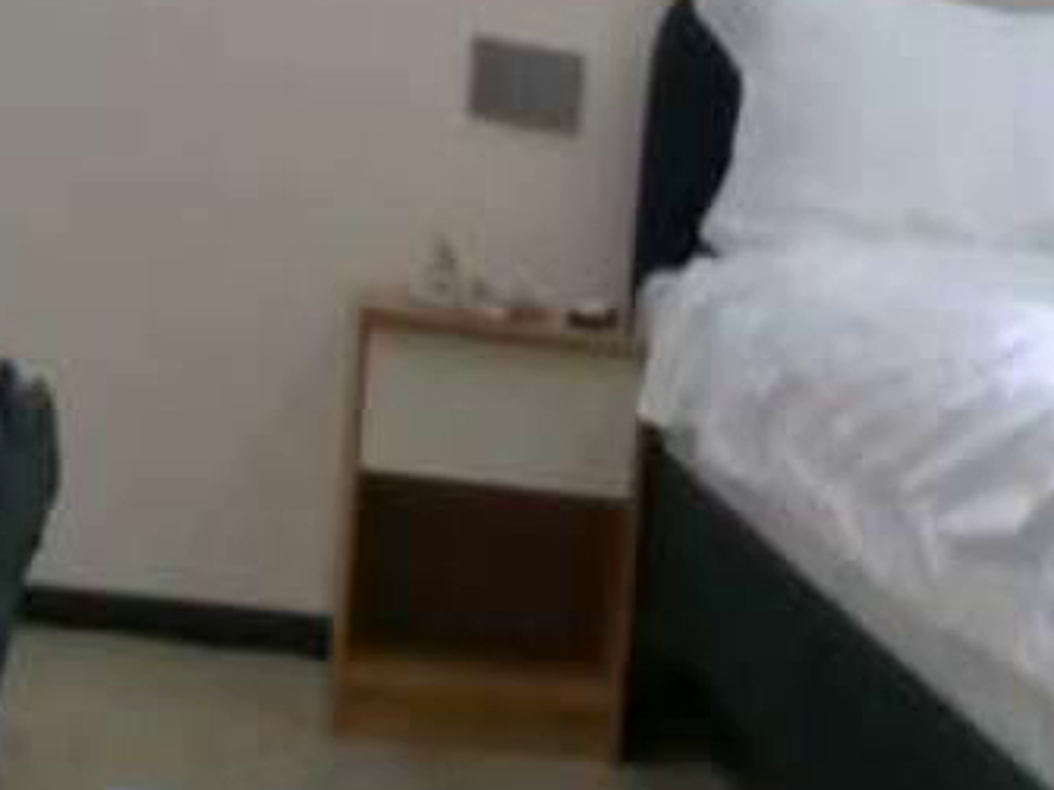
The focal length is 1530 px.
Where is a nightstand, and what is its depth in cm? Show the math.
Pixel: (482, 627)
Opposite edges: (345, 511), (634, 535)
Size in pixels = √((634 - 345)² + (535 - 511)²) = 290 px
Physical size ≈ 39.6 cm
Distance = focal length × physical size / size in pixels = 1530 × 39.6 / 290 = 208.9 cm
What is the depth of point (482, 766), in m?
2.008
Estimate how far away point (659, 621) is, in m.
2.119
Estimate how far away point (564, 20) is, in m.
2.285
